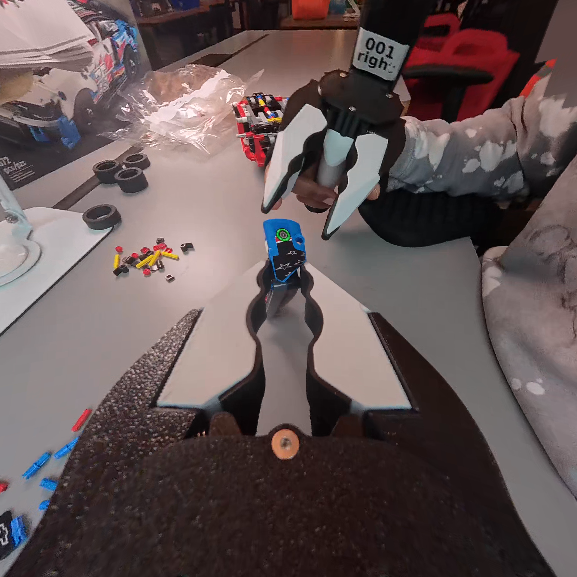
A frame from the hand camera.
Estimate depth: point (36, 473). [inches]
7
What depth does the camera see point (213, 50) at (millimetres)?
979
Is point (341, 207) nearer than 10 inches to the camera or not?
Yes.
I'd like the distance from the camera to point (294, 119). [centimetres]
19
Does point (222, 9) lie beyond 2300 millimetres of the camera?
Yes.
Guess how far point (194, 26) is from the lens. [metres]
2.84
